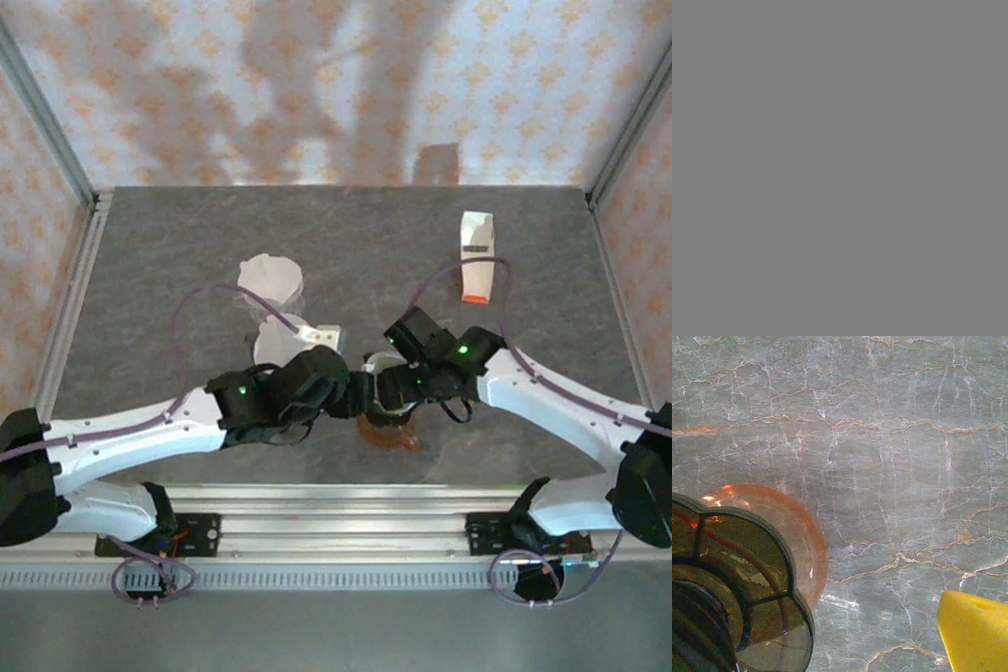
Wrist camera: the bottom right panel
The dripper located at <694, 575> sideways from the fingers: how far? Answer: 4.5 centimetres to the left or so.
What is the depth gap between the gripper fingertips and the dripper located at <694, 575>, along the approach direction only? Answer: About 1.1 centimetres.
